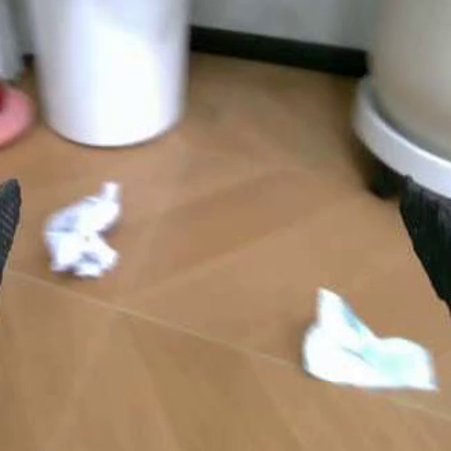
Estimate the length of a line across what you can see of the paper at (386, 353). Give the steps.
Physical size ≈ 16.7 cm
Opposite edges: (308, 329), (432, 367)
Size in the image = √((432 − 308)² + (367 − 329)²) = 130 px
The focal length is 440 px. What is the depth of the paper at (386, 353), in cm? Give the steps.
Distance from the camera = focal length × physical size / size in the image = 440 × 16.7 / 130 = 56.5 cm
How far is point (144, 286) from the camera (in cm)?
70.2
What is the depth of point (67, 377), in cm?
59.0
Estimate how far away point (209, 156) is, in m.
0.96
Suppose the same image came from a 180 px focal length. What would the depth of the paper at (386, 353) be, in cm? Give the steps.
Distance from the camera = focal length × physical size / size in the image = 180 × 16.7 / 130 = 23.1 cm
